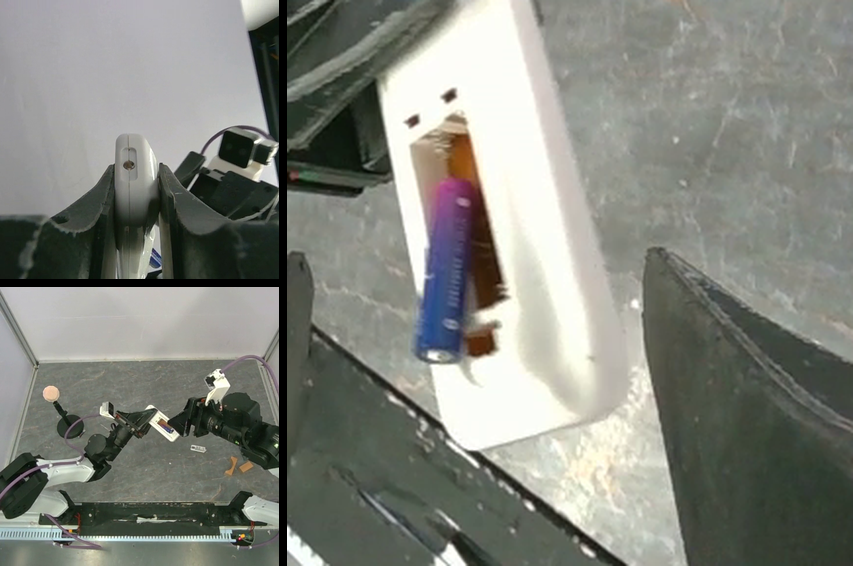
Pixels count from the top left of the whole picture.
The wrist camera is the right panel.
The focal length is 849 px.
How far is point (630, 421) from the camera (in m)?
0.468
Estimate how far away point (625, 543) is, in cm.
45.6
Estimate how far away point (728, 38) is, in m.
0.487
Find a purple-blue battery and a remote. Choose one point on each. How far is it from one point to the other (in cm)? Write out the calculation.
Purple-blue battery: pixel (446, 270), depth ~ 18.6 cm
Remote: pixel (540, 267), depth ~ 17.8 cm
Gap in the image plane ~ 2.0 cm
Depth gap = 18.6 - 17.8 = 0.8 cm
Straight-line distance = sqrt(gap in the image plane**2 + depth gap**2) = sqrt(2.0**2 + 0.8**2) = 2.2 cm
